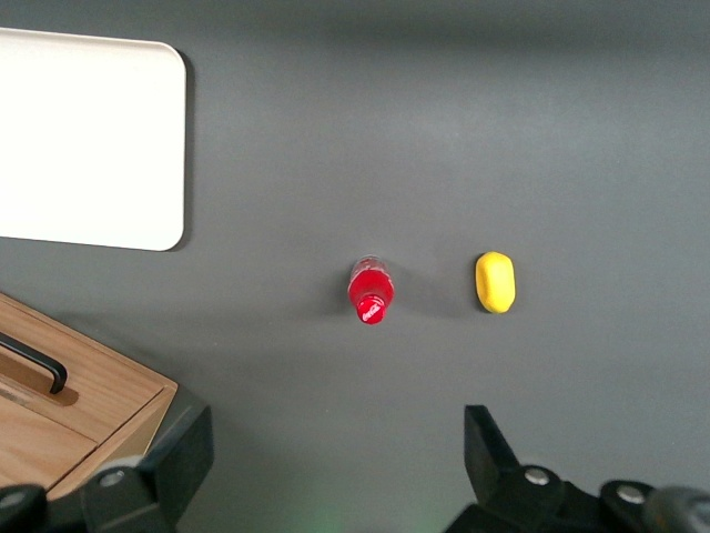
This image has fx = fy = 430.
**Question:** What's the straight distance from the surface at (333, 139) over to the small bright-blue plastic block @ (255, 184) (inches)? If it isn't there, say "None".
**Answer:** None

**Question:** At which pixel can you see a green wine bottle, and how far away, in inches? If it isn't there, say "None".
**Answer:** None

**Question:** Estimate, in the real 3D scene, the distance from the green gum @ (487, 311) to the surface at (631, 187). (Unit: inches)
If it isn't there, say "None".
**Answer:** None

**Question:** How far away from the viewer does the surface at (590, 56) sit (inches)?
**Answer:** Approx. 21.2 inches

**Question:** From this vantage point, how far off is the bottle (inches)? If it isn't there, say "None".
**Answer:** Approx. 17.2 inches

